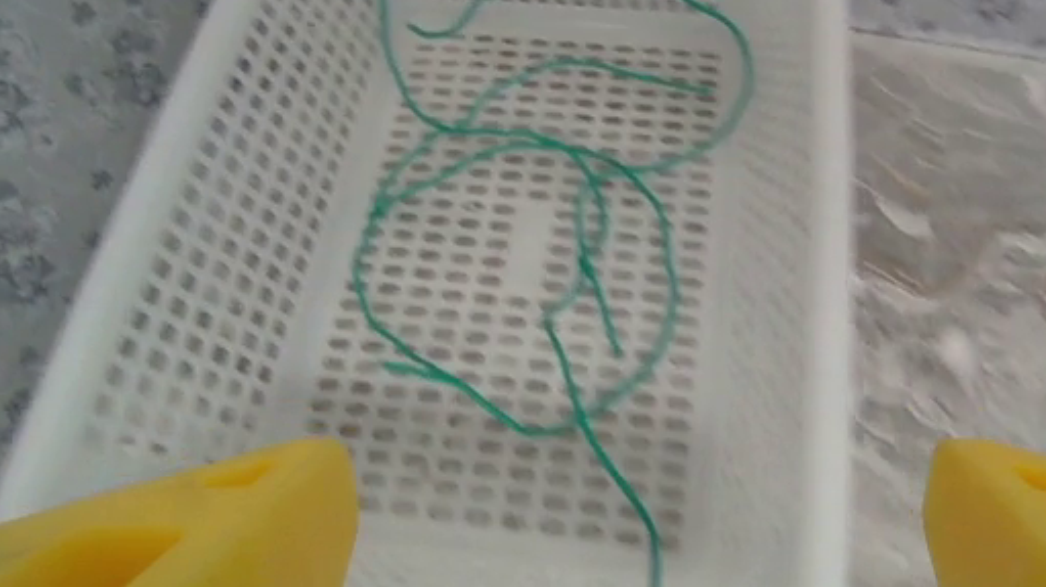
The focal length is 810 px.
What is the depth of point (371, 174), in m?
0.412
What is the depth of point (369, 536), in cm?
33.5
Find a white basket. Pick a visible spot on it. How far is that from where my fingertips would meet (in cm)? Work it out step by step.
Where the fingertips would meet: pixel (639, 485), depth ≈ 9.3 cm
White basket: pixel (215, 340), depth ≈ 32.5 cm
Forward = object depth - fingertip depth = 32.5 - 9.3 = 23.2 cm
Right of the fingertips ≈ -16.9 cm
Down from the fingertips ≈ 2.9 cm
Straight-line distance = √(forward² + right² + down²) = √(23.2² + (-16.9)² + 2.9²) = 28.8 cm
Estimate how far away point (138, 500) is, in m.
0.074
